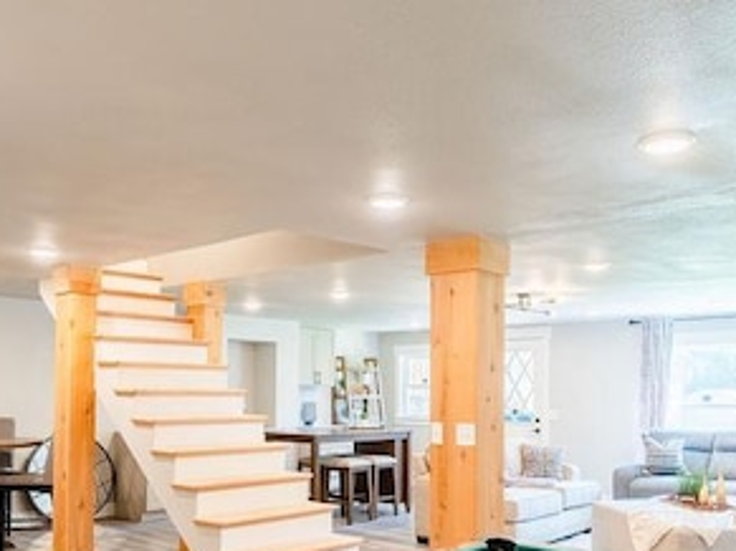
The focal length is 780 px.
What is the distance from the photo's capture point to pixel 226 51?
201 centimetres

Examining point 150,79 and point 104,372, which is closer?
point 150,79

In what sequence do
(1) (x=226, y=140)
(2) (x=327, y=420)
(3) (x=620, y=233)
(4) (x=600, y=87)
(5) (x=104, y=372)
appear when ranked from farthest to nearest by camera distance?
(2) (x=327, y=420)
(5) (x=104, y=372)
(3) (x=620, y=233)
(1) (x=226, y=140)
(4) (x=600, y=87)

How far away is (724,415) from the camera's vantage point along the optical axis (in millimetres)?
8079

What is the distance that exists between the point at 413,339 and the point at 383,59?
9.28m

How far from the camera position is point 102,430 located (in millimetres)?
8221

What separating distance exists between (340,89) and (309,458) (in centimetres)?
586

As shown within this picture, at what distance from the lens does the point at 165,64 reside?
210cm

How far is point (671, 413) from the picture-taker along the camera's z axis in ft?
27.5

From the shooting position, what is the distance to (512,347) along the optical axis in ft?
32.1

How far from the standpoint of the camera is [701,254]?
4726 millimetres

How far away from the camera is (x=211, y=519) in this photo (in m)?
3.93

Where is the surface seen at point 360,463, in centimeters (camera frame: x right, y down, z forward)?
(-7, 188, 752)

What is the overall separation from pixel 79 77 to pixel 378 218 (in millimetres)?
1771

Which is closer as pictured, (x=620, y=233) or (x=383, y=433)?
(x=620, y=233)

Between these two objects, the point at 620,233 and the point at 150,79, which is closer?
the point at 150,79

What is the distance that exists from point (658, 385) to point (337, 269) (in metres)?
4.58

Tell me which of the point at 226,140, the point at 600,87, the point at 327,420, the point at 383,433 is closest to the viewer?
the point at 600,87

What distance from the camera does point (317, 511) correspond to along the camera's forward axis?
430 cm

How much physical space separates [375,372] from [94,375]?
6.33 meters

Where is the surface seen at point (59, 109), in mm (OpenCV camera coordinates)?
(-921, -482, 2442)

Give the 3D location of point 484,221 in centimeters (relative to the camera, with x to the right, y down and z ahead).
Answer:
(56, -25, 378)

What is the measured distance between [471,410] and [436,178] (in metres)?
1.39
